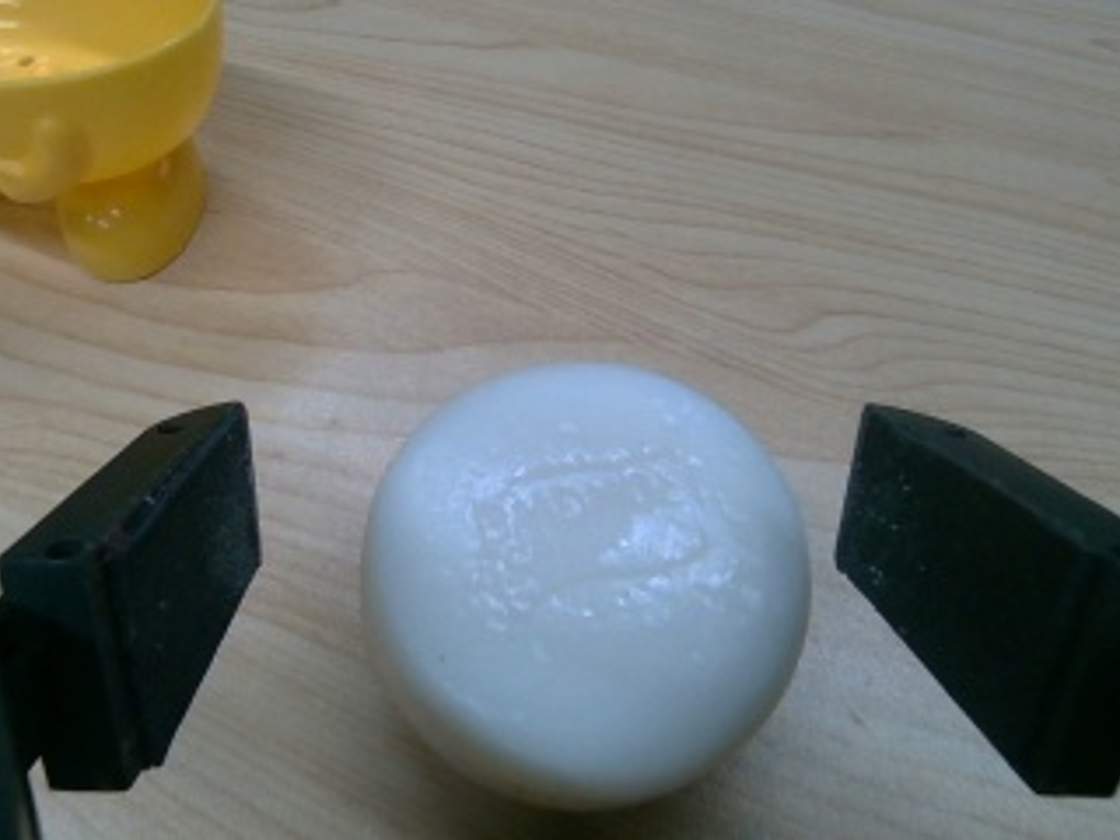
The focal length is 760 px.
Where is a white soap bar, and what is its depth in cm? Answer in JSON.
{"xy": [586, 579], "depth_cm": 10.2}
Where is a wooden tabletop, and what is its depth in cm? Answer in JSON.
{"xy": [827, 211], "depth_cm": 18.8}
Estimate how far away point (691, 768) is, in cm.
9.6
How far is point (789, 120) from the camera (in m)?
0.21
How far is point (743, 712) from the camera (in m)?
0.10
